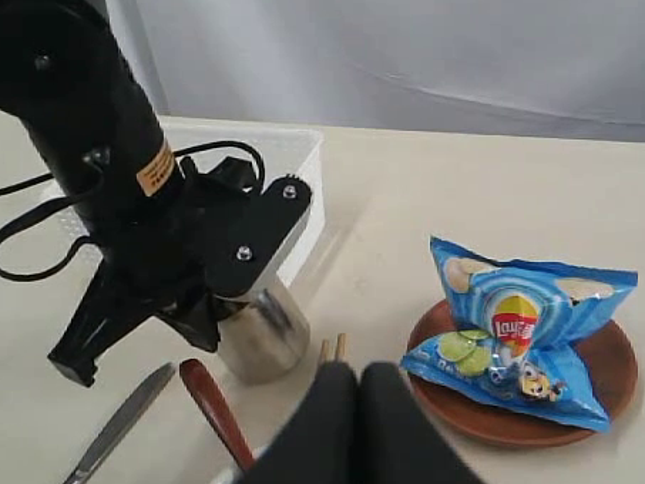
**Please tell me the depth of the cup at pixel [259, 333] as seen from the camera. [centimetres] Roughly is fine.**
47

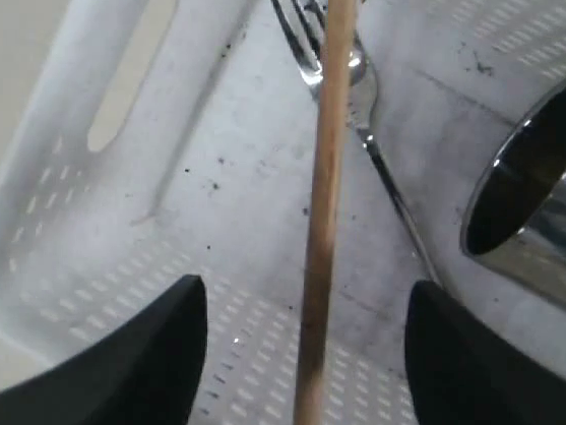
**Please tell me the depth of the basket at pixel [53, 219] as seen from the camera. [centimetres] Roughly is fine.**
15

